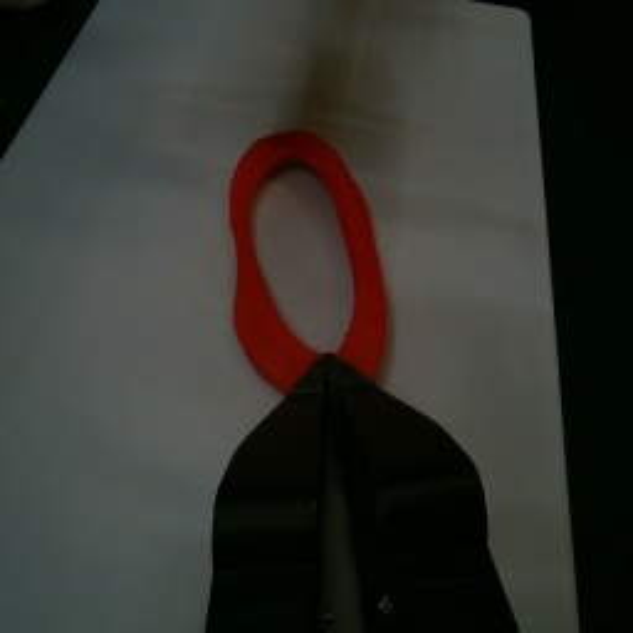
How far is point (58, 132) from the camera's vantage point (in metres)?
0.200

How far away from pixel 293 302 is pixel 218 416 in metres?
0.046

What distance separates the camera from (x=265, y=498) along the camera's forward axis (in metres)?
0.072

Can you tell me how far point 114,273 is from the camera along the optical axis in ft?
0.557

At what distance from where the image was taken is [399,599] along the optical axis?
0.218ft

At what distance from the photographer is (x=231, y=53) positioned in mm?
222

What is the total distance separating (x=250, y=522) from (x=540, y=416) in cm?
12.3

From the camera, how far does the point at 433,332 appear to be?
6.23 inches

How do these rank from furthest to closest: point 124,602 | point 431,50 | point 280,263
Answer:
point 431,50 > point 280,263 > point 124,602

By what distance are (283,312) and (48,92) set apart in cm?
17.0

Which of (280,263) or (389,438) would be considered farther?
(280,263)

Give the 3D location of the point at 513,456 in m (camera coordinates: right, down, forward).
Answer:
(0.072, 0.038, 0.140)

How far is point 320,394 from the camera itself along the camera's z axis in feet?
0.381

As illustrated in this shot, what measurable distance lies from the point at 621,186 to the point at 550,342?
0.083 m

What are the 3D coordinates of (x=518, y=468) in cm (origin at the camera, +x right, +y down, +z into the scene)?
(7.3, 4.1, 13.9)

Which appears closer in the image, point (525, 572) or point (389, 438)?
point (389, 438)

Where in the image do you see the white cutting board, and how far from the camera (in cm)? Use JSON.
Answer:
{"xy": [508, 226], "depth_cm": 17.7}

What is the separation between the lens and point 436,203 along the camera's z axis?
18.2cm
